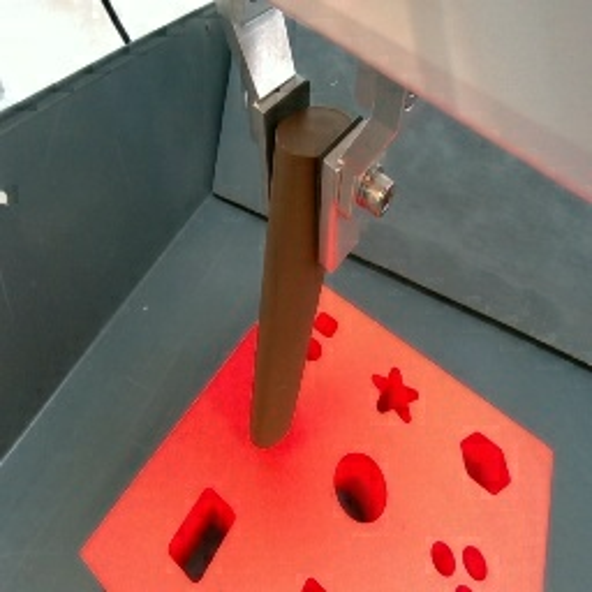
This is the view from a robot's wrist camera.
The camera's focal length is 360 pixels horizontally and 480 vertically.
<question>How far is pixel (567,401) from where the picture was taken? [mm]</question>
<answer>roughly 359 mm</answer>
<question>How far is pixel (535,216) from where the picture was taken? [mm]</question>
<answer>roughly 386 mm</answer>
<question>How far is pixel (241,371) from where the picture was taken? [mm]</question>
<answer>roughly 272 mm</answer>
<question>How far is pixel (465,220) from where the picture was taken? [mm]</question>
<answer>roughly 401 mm</answer>
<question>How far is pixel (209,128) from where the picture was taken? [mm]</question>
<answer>roughly 442 mm</answer>
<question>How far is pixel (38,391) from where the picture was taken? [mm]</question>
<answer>roughly 284 mm</answer>
